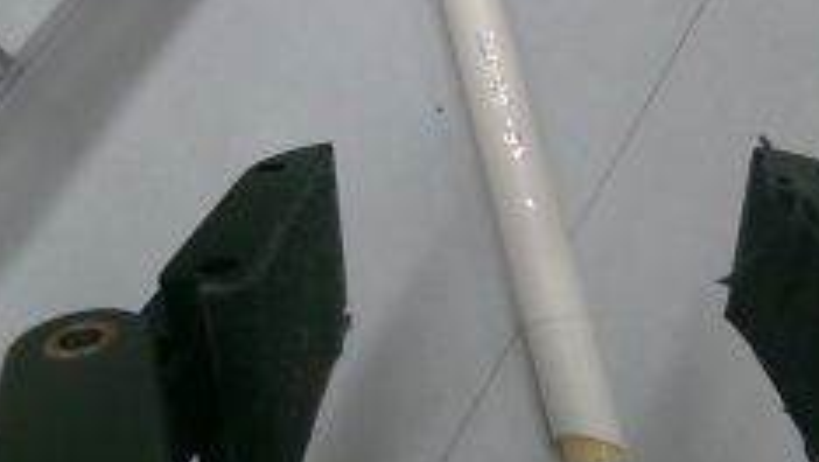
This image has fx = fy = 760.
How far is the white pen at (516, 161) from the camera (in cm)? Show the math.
Actual size ≈ 1.2 cm
Endpoints: (485, 170), (543, 154)
Size in the image = √((543 − 485)² + (170 − 154)²) = 60 px
Depth = focal length × actual size / size in the image = 760 × 1.2 / 60 = 15.2 cm
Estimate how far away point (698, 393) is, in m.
0.152
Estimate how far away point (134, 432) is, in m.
0.063
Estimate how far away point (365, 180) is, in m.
0.154
